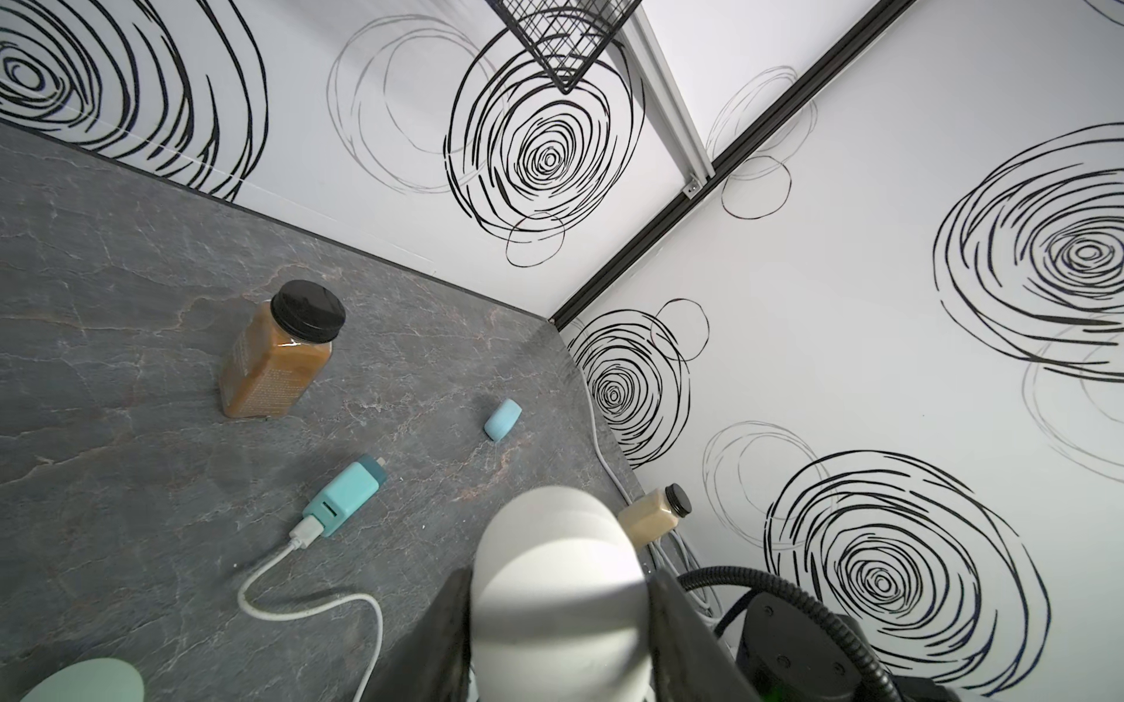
Q: If you swept your gaze across the photo from one side edge to the other, which edge, left or right, should you start from to reach the brown spice jar at (283, 349) as late as possible?
A: right
Q: To approach the brown spice jar at (283, 349), should a gripper at the image's centre head right or left in the picture?
A: left
Q: Right or left: which direction should I push the plug at (357, 484) to close its gap with the photo's centre line?
A: right
